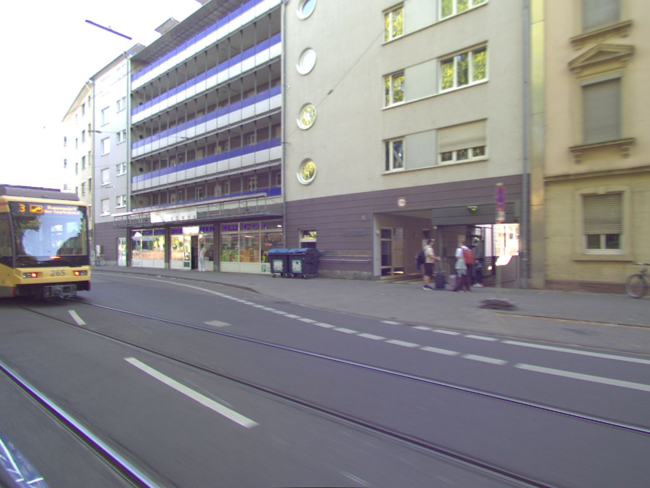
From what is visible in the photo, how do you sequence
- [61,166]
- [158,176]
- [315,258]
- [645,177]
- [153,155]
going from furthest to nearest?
[61,166] → [153,155] → [158,176] → [315,258] → [645,177]

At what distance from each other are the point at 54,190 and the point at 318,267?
1125cm

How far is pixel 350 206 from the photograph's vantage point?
18.6 metres

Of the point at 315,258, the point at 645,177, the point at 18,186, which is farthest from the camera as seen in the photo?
the point at 315,258

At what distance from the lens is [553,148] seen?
1322 cm

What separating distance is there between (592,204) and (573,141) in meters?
2.02

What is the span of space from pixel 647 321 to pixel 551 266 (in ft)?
18.4

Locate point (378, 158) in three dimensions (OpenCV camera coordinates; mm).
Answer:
(2310, -3605, 17635)

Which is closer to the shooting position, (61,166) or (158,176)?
(158,176)

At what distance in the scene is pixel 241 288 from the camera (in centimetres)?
1629

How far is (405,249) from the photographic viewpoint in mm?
20050

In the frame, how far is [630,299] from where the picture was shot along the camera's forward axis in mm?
10524

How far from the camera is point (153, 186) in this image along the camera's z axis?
3149cm

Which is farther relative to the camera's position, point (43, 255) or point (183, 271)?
point (183, 271)

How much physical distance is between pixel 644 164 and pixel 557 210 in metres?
2.51

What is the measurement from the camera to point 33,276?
1070 cm

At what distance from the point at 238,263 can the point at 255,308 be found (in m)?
13.9

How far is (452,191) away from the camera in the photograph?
1539cm

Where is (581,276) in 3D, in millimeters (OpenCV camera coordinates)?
(8013, 975, 12669)

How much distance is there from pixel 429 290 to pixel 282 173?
36.5ft

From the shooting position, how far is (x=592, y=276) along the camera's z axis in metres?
12.5

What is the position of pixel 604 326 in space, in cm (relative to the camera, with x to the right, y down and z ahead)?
(525, 151, 765)

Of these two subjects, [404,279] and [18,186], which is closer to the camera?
[18,186]
